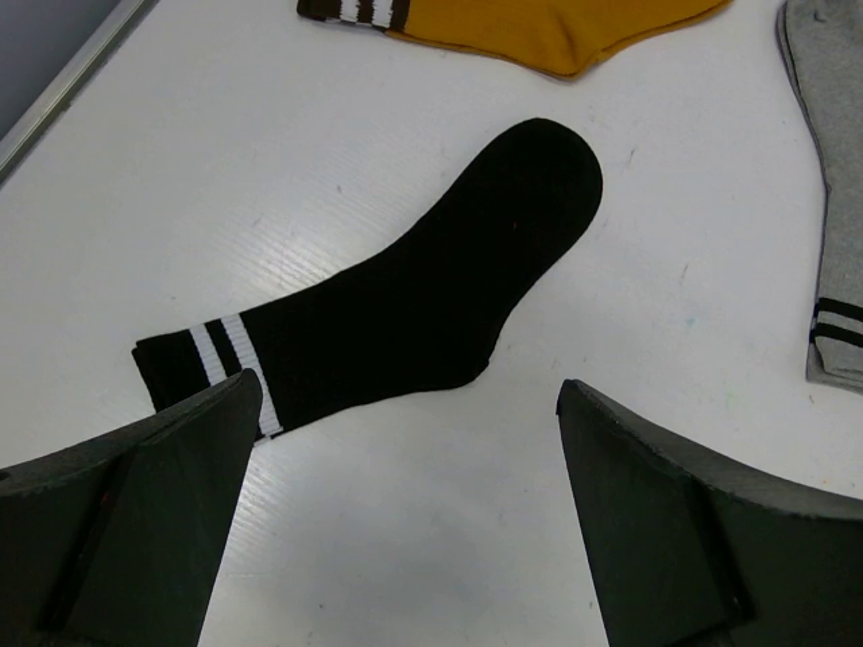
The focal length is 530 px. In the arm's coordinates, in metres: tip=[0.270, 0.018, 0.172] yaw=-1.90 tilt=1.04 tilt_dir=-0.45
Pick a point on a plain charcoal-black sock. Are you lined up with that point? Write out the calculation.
Plain charcoal-black sock: at (406, 322)
Going straight down, the gripper lands at: (364, 397)
Gap right in the image ≈ 0.023 m
Gap up in the image ≈ 0.045 m
Image right, in the arm's axes = (cos(yaw), sin(yaw)) = (cos(-1.90), sin(-1.90)) = (-0.323, -0.946)
Image up, in the arm's axes = (-sin(yaw), cos(yaw)) = (0.946, -0.323)
Move = gap right × image right + gap up × image up = 0.023 × (-0.323, -0.946) + 0.045 × (0.946, -0.323) = (0.035, -0.036) m
New position = tip + move = (0.270, 0.018) + (0.035, -0.036) = (0.305, -0.018) m
Length of the move = √(0.035² + (-0.036)²) = 0.050 m
Lined up (within 0.02 m)? 0.050 ≥ 0.02, so no
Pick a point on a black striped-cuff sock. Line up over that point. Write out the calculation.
Black striped-cuff sock: at (181, 363)
Going straight down, the gripper lands at: (364, 397)
Gap right in the image ≈ -0.100 m
Gap up in the image ≈ 0.018 m
Image right, in the arm's axes = (cos(yaw), sin(yaw)) = (cos(-1.90), sin(-1.90)) = (-0.323, -0.946)
Image up, in the arm's axes = (-sin(yaw), cos(yaw)) = (0.946, -0.323)
Move = gap right × image right + gap up × image up = -0.100 × (-0.323, -0.946) + 0.018 × (0.946, -0.323) = (0.049, 0.089) m
New position = tip + move = (0.270, 0.018) + (0.049, 0.089) = (0.319, 0.107) m
Length of the move = √(0.049² + 0.089²) = 0.102 m
Lined up before moving (within 0.02 m)? 0.102 ≥ 0.02, so no
